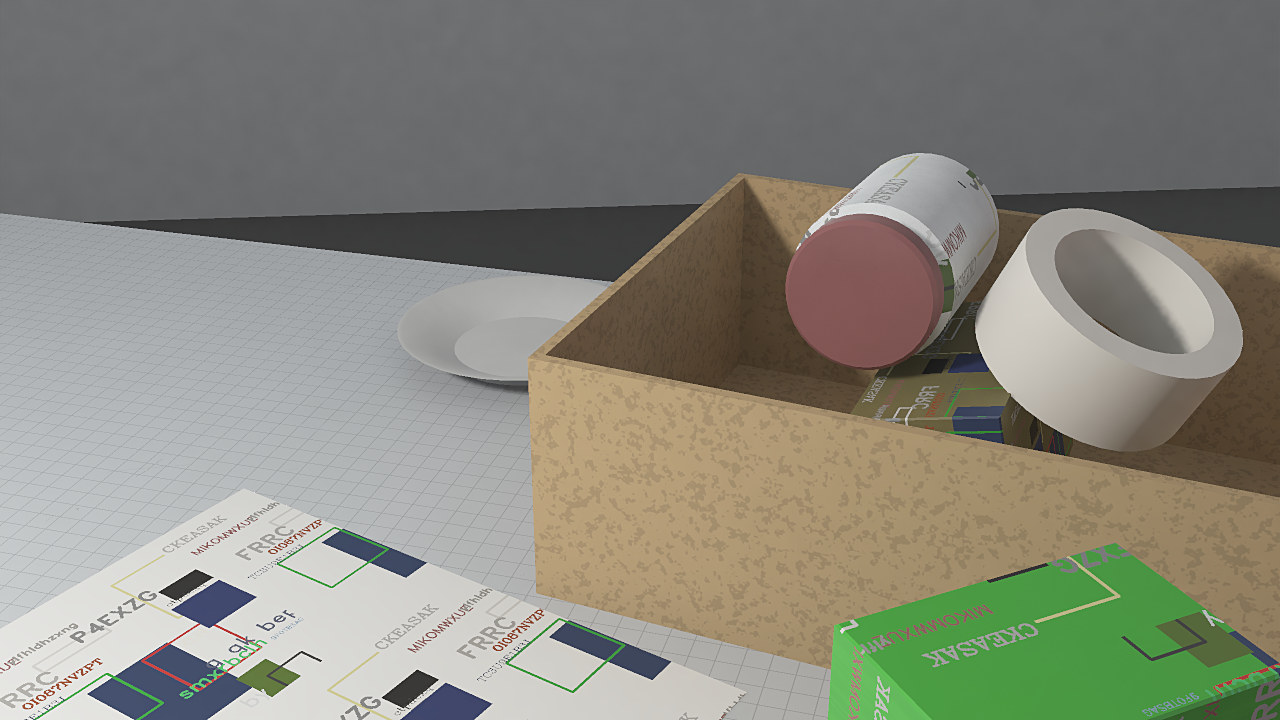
Measure the jar at [892, 261] to the plate at [492, 324], straight line.
A. 51.2 cm
B. 34.8 cm
=> B. 34.8 cm
Where along the depth axis is the jar at [892, 261], counting from the camera?
A. 30.2 cm
B. 309.0 cm
C. 142.4 cm
D. 65.6 cm
=> D. 65.6 cm
Tell me by how much pixel [978, 60] is farther from the camera than the plate at [492, 324].
A. 1726.3 cm
B. 867.6 cm
C. 219.1 cm
D. 436.0 cm
=> C. 219.1 cm
Is the camera more than 200 cm away from pixel [1246, 331]?
A. No
B. Yes
=> A. No
Depth of pixel [571, 629] from the viewer?
A. 134.2 cm
B. 65.8 cm
C. 558.8 cm
D. 273.9 cm
=> B. 65.8 cm
Tell me the distance from the viewpoint to pixel [603, 66].
A. 492.3 cm
B. 306.7 cm
C. 191.1 cm
=> B. 306.7 cm
How far apart are pixel [1246, 331] and pixel [411, 109] in real space, point to point?
A. 249.2 cm
B. 524.0 cm
=> A. 249.2 cm
What's the z-distance of pixel [721, 270] from the camera?
A. 26.8 cm
B. 82.9 cm
C. 146.0 cm
D. 47.1 cm
=> B. 82.9 cm
